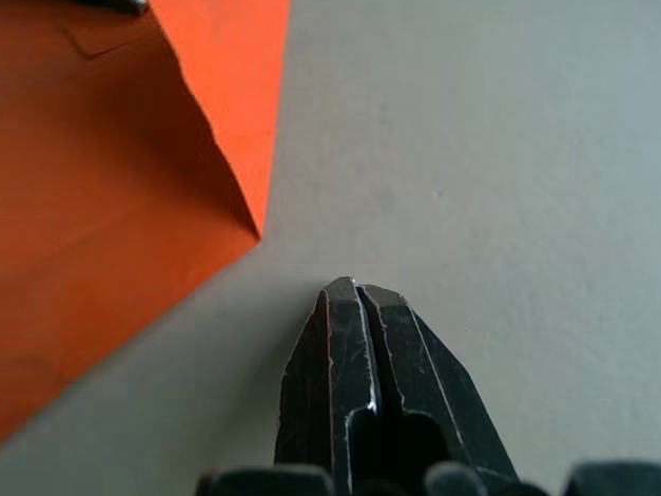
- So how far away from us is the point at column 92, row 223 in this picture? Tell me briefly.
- About 10.2 centimetres from the camera.
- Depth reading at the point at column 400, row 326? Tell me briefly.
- The depth is 7.1 centimetres.
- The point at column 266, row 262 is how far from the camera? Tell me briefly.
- The camera is 11.0 centimetres from the point at column 266, row 262.
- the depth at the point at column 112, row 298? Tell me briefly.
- Around 9.6 centimetres.
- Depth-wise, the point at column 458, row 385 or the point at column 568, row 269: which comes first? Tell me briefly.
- The point at column 458, row 385 sits closer.
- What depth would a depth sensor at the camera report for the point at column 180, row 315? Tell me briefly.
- The camera is 10.3 centimetres from the point at column 180, row 315.
